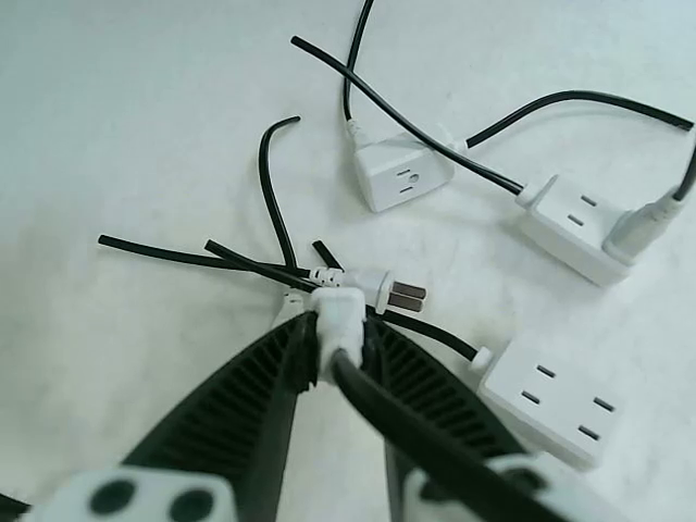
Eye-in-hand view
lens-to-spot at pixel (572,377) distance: 7.2 in
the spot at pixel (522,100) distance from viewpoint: 10.9 in
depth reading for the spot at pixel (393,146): 9.5 in
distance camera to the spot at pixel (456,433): 3.5 in
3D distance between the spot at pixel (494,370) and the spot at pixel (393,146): 4.5 in
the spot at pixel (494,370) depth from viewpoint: 7.5 in
